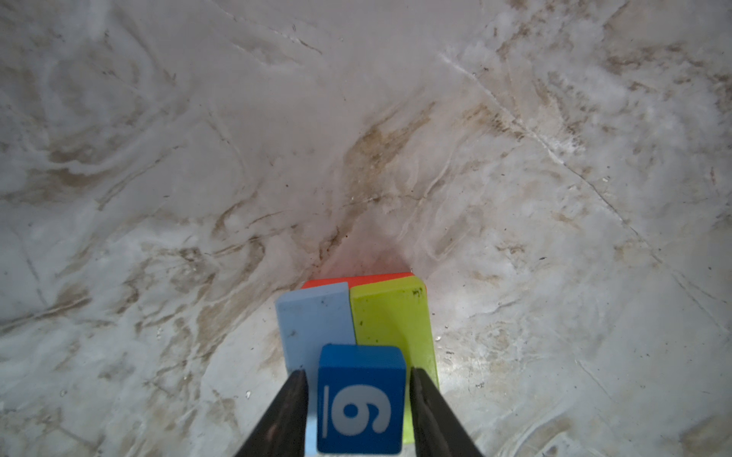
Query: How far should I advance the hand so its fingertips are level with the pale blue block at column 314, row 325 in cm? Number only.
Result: 1.5
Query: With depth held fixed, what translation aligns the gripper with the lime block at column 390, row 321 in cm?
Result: 1.3 to the right, 1.6 up
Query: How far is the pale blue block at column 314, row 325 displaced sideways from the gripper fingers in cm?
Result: 1.7 to the left
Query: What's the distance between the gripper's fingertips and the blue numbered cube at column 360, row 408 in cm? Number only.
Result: 0.9
